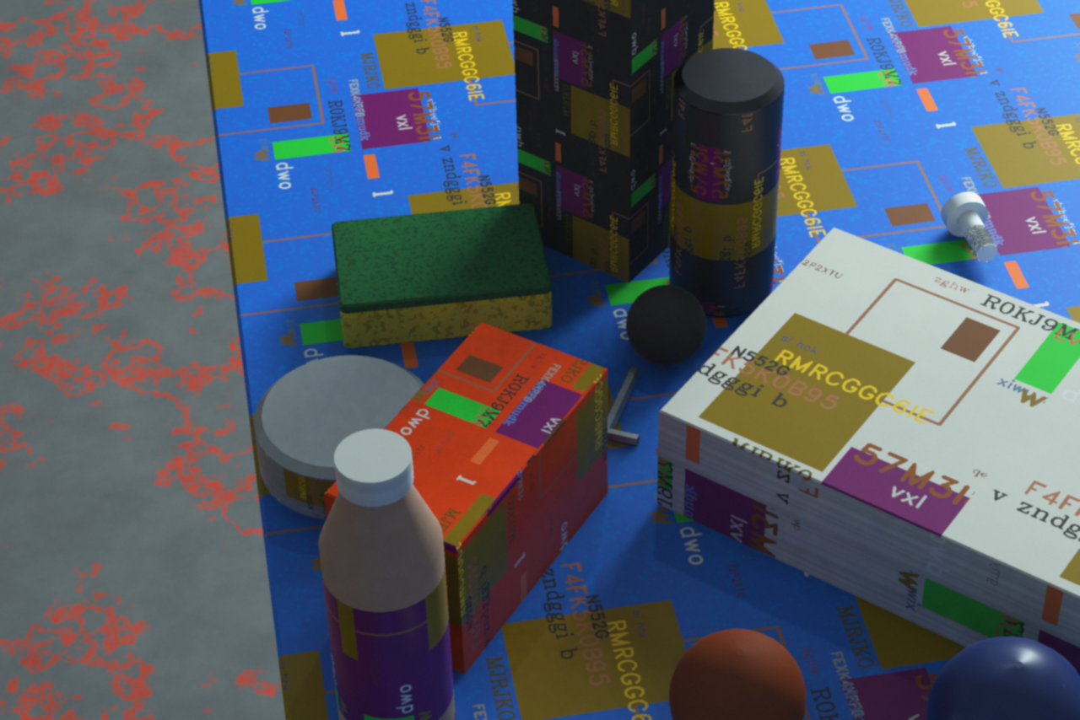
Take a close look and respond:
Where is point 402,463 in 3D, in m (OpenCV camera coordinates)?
(-0.053, 0.040, 0.913)

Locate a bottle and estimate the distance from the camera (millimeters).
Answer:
(385, 587), 930 millimeters

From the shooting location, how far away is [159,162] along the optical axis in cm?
246.6

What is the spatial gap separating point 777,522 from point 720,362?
0.08 meters

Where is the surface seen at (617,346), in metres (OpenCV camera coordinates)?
(0.039, -0.007, 1.194)

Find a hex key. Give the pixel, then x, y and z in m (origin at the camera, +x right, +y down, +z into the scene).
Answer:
(618, 410), at (0.038, 0.024, 1.151)

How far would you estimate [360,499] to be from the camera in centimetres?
91.2

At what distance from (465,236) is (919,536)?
12.36 inches

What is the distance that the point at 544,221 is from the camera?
1242 mm

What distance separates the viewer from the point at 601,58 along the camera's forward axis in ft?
3.77

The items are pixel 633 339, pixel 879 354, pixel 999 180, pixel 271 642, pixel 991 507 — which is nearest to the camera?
pixel 991 507

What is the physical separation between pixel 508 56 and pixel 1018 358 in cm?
41.9

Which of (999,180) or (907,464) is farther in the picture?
(999,180)

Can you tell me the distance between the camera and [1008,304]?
1.12 m

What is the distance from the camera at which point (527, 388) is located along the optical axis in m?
1.05

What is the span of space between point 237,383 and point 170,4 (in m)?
0.65

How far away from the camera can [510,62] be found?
1.38 m

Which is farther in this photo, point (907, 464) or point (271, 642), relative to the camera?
point (271, 642)

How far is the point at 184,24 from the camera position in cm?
265.7
